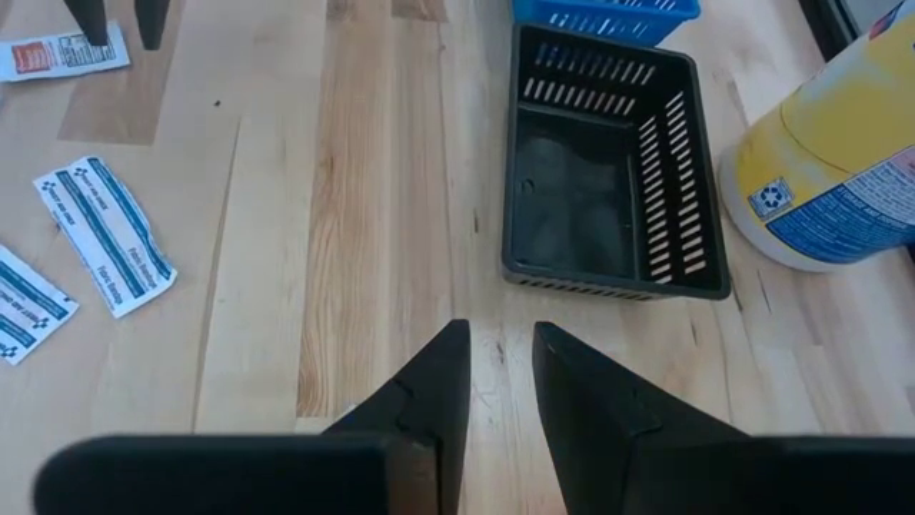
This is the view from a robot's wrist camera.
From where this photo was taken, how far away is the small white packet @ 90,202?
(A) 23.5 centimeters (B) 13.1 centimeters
(A) 23.5 centimeters
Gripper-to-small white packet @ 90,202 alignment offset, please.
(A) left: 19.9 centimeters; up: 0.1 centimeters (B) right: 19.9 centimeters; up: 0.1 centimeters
(A) left: 19.9 centimeters; up: 0.1 centimeters
